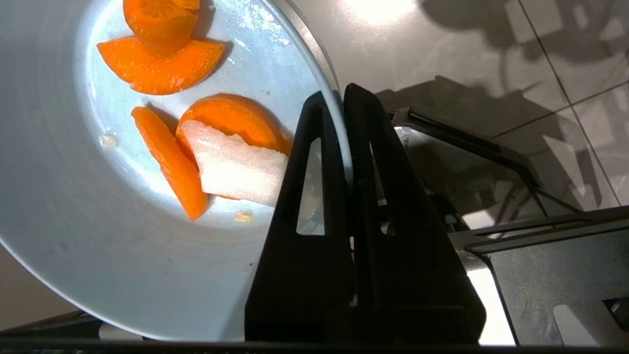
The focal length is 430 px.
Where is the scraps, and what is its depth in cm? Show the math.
Location: (166, 63)
Edge pixels: (107, 65), (215, 68)
Apparent size = √((215 - 107)² + (68 - 65)²) = 108 px
True size ≈ 3.4 cm
Distance from the camera = focal length × true size / apparent size = 430 × 3.4 / 108 = 13.5 cm
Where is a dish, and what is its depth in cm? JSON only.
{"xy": [14, 143], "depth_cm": 12.5}
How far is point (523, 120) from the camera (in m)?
0.703
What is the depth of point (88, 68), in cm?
13.8
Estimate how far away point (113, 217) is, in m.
0.141
